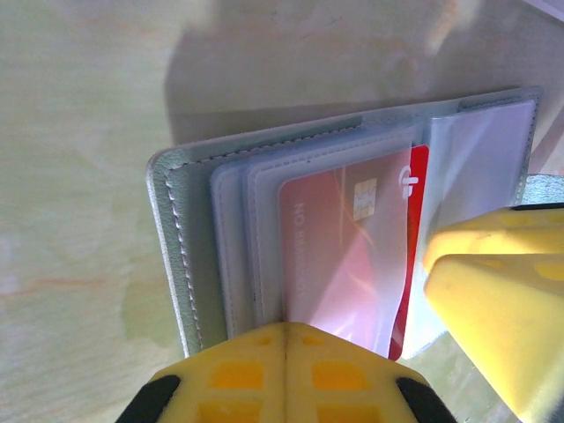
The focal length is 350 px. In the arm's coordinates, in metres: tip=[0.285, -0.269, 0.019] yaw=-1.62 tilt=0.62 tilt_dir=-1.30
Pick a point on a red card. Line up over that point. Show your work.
Red card: at (352, 247)
Where the gripper would land: (285, 319)
Error right in the image ~ 0.020 m
Error up in the image ~ 0.018 m
Image right, in the arm's axes = (cos(yaw), sin(yaw)) = (cos(-1.62), sin(-1.62)) = (-0.049, -0.999)
Image up, in the arm's axes = (-sin(yaw), cos(yaw)) = (0.999, -0.049)
Move = error right * image right + error up * image up = 0.020 * (-0.049, -0.999) + 0.018 * (0.999, -0.049) = (0.017, -0.021) m
New position = tip + move = (0.285, -0.269) + (0.017, -0.021) = (0.302, -0.290) m
Length of the move = sqrt(0.017**2 + (-0.021)**2) = 0.027 m
Lined up before moving (within 0.02 m)? 0.027 >= 0.02, so no
